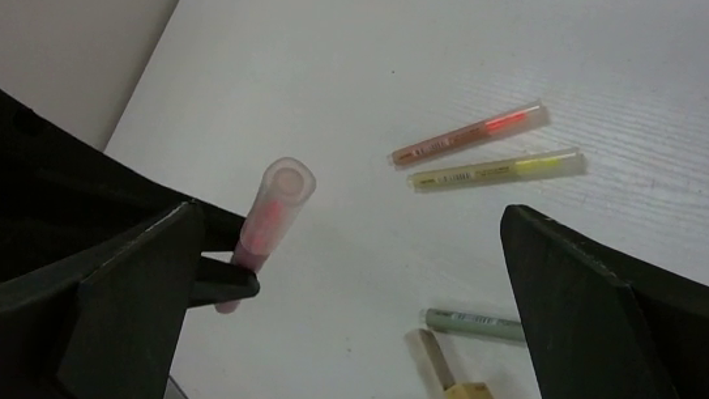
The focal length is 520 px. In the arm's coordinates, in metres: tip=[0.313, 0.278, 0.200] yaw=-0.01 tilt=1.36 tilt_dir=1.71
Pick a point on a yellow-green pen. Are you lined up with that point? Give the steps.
Yellow-green pen: at (567, 161)
Spot straight below the gripper: (349, 215)
Offset right in the picture ~ 0.020 m
Offset up in the picture ~ 0.081 m
Picture right, in the arm's axes = (cos(yaw), sin(yaw)) = (cos(-0.01), sin(-0.01)) = (1.000, -0.010)
Picture up, in the arm's axes = (-sin(yaw), cos(yaw)) = (0.010, 1.000)
Move = offset right * picture right + offset up * picture up = 0.020 * (1.000, -0.010) + 0.081 * (0.010, 1.000) = (0.021, 0.081) m
Goal = tip + move = (0.313, 0.278) + (0.021, 0.081) = (0.334, 0.359) m
Distance to move = sqrt(0.021**2 + 0.081**2) = 0.084 m
Lined up (within 0.02 m)? 0.084 >= 0.02, so no
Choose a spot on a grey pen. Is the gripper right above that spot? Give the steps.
Grey pen: at (439, 321)
Spot straight below the gripper: (349, 215)
Offset right in the picture ~ -0.074 m (measured in the arm's xy plane; from this camera angle, the point appears right of the landing spot)
Offset up in the picture ~ -0.004 m
Picture right, in the arm's axes = (cos(yaw), sin(yaw)) = (cos(-0.01), sin(-0.01)) = (1.000, -0.010)
Picture up, in the arm's axes = (-sin(yaw), cos(yaw)) = (0.010, 1.000)
Move = offset right * picture right + offset up * picture up = -0.074 * (1.000, -0.010) + (-0.004) * (0.010, 1.000) = (-0.074, -0.003) m
Goal = tip + move = (0.313, 0.278) + (-0.074, -0.003) = (0.239, 0.275) m
Distance to move = sqrt((-0.074)**2 + (-0.003)**2) = 0.074 m
Lined up (within 0.02 m)? 0.074 >= 0.02, so no
